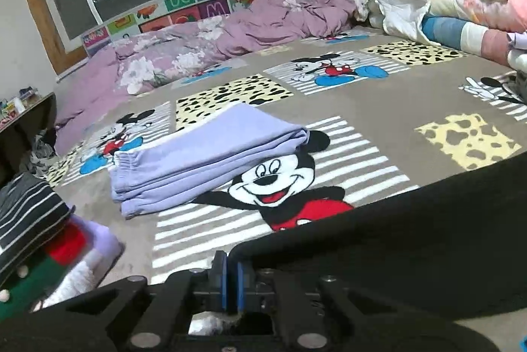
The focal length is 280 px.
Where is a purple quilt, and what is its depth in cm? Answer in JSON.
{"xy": [306, 7], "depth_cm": 115.3}
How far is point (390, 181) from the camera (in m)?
0.280
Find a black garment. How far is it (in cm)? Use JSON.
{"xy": [30, 214], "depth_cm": 21.6}
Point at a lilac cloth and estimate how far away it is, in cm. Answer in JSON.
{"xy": [162, 176], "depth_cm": 37.5}
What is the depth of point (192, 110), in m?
0.700
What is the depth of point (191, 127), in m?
0.481
